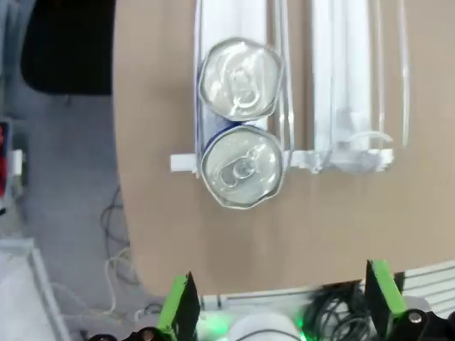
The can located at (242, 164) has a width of 2.0 inches.
